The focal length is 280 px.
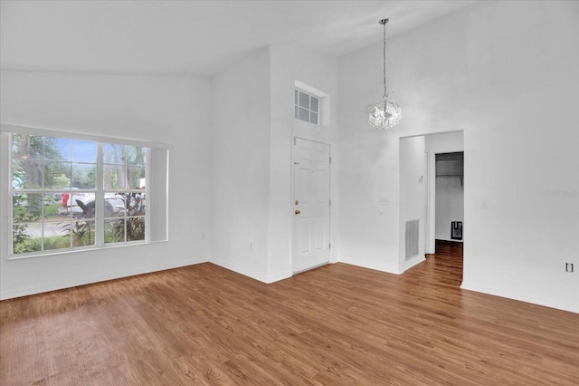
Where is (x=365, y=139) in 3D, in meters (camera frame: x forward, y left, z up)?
(4.86, -1.33, 0.94)

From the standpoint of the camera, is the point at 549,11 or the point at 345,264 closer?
the point at 549,11

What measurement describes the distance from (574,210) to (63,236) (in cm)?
634

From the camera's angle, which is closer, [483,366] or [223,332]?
[483,366]

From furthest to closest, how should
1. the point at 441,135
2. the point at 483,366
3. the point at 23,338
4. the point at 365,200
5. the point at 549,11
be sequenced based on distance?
the point at 441,135 > the point at 365,200 > the point at 549,11 > the point at 23,338 > the point at 483,366

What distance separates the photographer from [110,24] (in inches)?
109

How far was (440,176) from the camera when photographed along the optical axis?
771 cm

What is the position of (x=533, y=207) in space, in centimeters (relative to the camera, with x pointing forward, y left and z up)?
(334, -292, -18)

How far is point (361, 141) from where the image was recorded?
4922 millimetres

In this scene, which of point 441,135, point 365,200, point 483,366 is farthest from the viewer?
point 441,135

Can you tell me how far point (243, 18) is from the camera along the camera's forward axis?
3256mm

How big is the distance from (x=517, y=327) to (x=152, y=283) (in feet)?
14.5

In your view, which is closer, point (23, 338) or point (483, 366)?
point (483, 366)

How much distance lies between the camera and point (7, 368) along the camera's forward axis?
6.82 feet

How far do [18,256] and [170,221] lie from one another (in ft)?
6.25

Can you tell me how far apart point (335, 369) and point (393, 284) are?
2196mm

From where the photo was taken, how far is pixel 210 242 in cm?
528

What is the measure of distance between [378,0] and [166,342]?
435cm

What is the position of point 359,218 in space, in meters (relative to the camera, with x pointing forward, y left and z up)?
(4.95, -1.24, -0.46)

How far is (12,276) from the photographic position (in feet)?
11.2

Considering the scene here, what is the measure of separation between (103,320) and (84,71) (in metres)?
3.22

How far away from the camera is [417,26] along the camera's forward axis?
4.23 metres

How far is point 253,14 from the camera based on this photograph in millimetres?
3225
